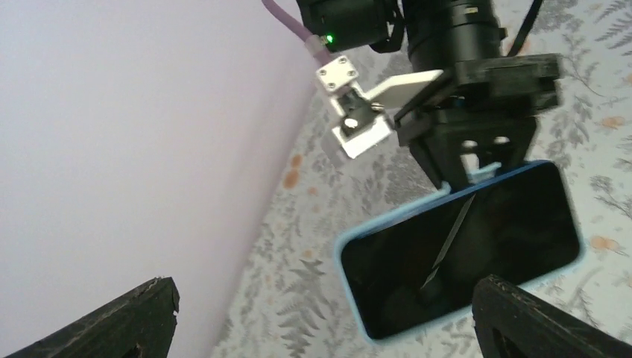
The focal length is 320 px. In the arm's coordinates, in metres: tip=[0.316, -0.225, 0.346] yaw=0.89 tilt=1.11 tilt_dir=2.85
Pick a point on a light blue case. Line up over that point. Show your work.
Light blue case: at (481, 177)
Going straight down, the gripper lands at: (527, 348)
Offset right in the image: about 0.032 m (measured parallel to the ground, though from here the point appears left of the landing spot)
Offset up in the image: about 0.089 m
Image right, in the arm's axes = (cos(yaw), sin(yaw)) = (cos(0.89), sin(0.89)) = (0.629, 0.777)
Image up, in the arm's axes = (-sin(yaw), cos(yaw)) = (-0.777, 0.629)
Move = offset right * image right + offset up * image up = 0.032 * (0.629, 0.777) + 0.089 * (-0.777, 0.629) = (-0.049, 0.081) m
Goal = tip + move = (0.316, -0.225) + (-0.049, 0.081) = (0.267, -0.144) m
Length of the move = sqrt((-0.049)^2 + 0.081^2) = 0.095 m
Lined up to begin with (within 0.02 m)? 0.095 >= 0.02, so no
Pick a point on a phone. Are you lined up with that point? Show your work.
Phone: at (496, 229)
Going straight down, the gripper lands at: (527, 348)
Offset right in the image: about 0.032 m (measured parallel to the ground, though from here the point appears left of the landing spot)
Offset up in the image: about 0.054 m
Image right, in the arm's axes = (cos(yaw), sin(yaw)) = (cos(0.89), sin(0.89)) = (0.629, 0.777)
Image up, in the arm's axes = (-sin(yaw), cos(yaw)) = (-0.777, 0.629)
Move = offset right * image right + offset up * image up = 0.032 * (0.629, 0.777) + 0.054 * (-0.777, 0.629) = (-0.022, 0.059) m
Goal = tip + move = (0.316, -0.225) + (-0.022, 0.059) = (0.294, -0.166) m
Length of the move = sqrt((-0.022)^2 + 0.059^2) = 0.063 m
Lined up (within 0.02 m)? 0.063 >= 0.02, so no
